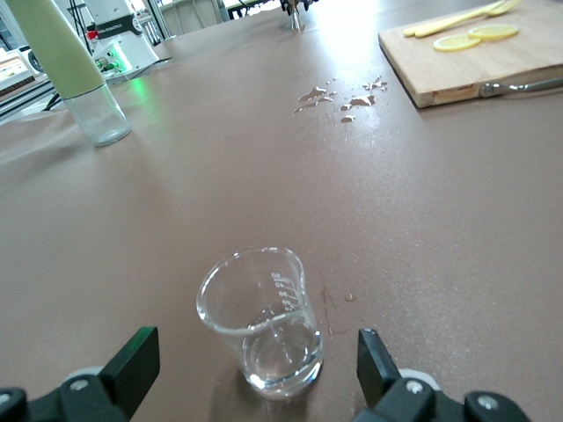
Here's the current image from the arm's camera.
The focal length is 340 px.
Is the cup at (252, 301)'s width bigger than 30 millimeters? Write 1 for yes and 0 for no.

1

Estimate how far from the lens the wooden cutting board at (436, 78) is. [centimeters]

38.0 centimeters

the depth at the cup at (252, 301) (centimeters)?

21.6 centimeters

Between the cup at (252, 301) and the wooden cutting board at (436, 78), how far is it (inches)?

12.9 inches

